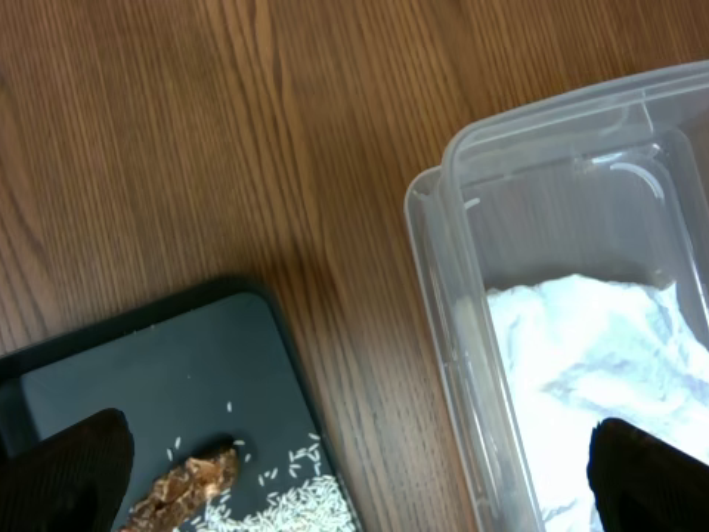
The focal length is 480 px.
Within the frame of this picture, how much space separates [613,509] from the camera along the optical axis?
3.39 inches

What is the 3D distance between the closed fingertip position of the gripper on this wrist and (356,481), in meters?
0.213

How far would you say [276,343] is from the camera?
0.286 meters

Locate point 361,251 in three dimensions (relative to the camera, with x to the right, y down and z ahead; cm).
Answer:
(0.4, -0.9, 29.5)

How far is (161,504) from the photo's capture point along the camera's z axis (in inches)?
10.11

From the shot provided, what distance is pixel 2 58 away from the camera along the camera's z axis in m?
0.289

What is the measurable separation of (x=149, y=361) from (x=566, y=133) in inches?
10.48

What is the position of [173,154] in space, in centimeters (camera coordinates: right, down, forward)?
(-10.9, -6.7, 29.2)

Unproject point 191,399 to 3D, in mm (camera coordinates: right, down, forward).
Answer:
(-95, 78, 280)

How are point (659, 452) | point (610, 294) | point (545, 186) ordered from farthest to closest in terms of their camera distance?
point (545, 186), point (610, 294), point (659, 452)

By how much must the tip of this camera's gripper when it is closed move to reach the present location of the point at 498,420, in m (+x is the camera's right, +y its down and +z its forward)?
(0.061, 0.033, 0.110)

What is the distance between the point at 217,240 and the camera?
290 mm

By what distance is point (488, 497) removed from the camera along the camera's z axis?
11.34 inches

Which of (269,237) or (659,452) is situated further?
(269,237)

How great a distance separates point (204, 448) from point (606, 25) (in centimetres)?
37.1

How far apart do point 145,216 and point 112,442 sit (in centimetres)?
22.3

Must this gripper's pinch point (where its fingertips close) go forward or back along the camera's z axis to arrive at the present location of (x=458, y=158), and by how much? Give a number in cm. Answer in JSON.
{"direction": "forward", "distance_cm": 10.2}

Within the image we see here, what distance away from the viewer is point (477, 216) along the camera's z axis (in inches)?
11.73

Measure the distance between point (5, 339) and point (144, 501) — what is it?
0.124 m

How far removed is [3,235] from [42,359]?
7.7cm

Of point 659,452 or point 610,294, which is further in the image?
point 610,294

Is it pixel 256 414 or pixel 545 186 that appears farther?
pixel 545 186

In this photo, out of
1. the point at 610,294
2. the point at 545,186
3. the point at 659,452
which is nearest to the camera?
the point at 659,452

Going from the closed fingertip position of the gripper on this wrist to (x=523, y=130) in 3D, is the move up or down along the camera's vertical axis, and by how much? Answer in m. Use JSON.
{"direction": "up", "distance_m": 0.091}

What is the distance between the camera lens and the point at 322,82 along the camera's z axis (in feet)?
0.986

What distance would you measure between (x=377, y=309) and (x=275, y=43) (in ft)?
0.582

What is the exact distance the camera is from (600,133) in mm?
281
